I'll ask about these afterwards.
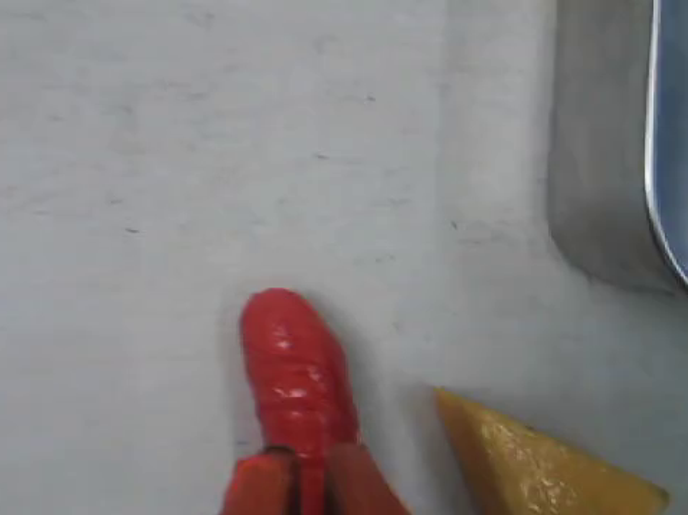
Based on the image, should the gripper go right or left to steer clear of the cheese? left
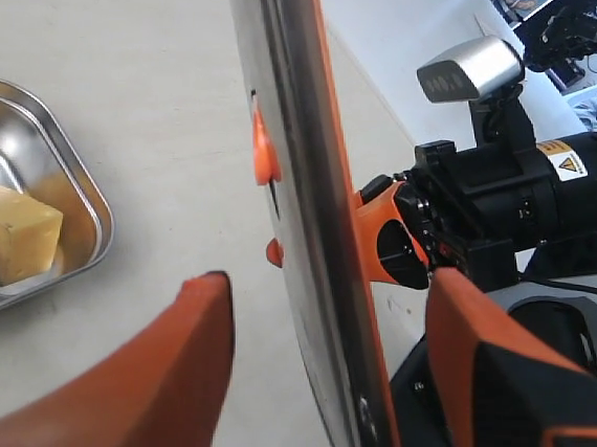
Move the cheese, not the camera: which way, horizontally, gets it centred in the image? right
